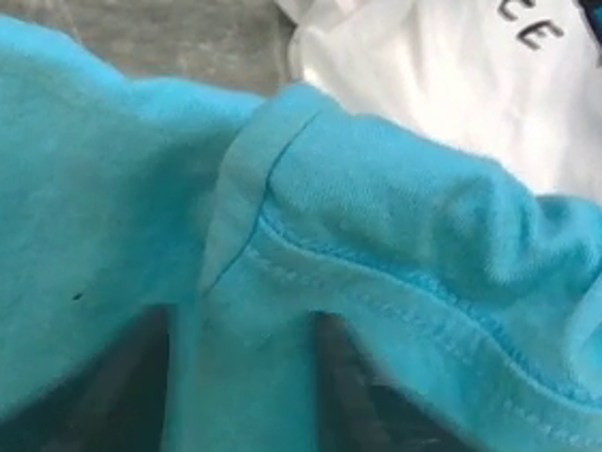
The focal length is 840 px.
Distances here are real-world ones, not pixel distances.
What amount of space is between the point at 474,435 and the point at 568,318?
0.081ft

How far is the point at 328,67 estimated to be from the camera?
57.4 centimetres

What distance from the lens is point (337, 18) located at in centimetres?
59.6

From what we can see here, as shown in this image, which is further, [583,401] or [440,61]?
[440,61]

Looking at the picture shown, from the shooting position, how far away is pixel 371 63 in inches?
23.10

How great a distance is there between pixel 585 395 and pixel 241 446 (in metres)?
0.06

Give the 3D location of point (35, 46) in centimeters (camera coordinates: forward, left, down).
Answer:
(14.1, 4.5, -3.1)

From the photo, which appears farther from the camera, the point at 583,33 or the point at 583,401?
the point at 583,33

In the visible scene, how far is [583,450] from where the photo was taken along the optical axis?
13.4 cm

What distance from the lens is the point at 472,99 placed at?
615 mm

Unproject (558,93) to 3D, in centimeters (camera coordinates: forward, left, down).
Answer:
(60.4, -18.3, -9.5)

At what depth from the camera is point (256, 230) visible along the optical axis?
0.437ft

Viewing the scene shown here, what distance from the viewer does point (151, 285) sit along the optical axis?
0.503 ft

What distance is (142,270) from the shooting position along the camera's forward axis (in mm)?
153

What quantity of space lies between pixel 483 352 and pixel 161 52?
0.45m

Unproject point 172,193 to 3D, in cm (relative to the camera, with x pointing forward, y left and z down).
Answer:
(14.4, 2.2, -0.6)

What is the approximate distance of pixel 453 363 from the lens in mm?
139

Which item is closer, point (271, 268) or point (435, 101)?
point (271, 268)

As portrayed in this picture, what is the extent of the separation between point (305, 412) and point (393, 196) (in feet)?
0.14
